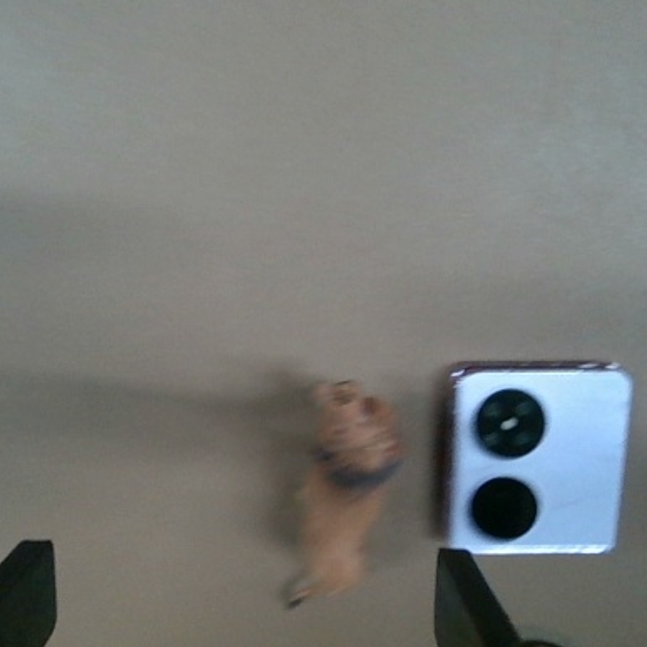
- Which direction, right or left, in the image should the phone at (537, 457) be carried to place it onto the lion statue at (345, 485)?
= left
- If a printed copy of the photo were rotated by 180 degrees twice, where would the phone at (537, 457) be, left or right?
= right
